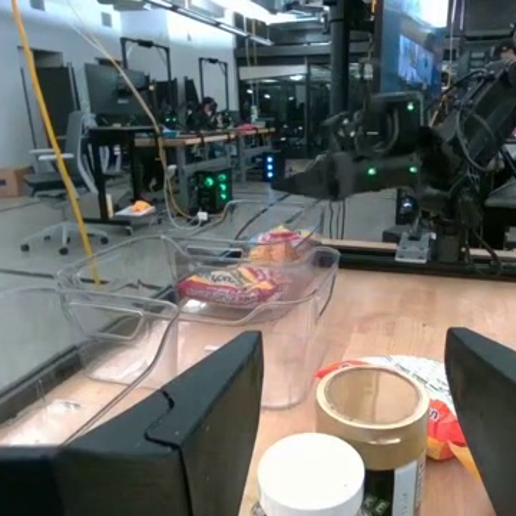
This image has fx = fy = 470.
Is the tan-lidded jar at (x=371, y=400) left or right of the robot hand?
Right.
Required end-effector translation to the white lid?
Left by 0.9 cm / down by 8.9 cm / forward by 5.6 cm.
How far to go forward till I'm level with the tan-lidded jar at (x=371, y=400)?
11.4 cm.
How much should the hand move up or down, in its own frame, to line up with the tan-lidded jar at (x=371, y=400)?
Down by 10.0 cm.
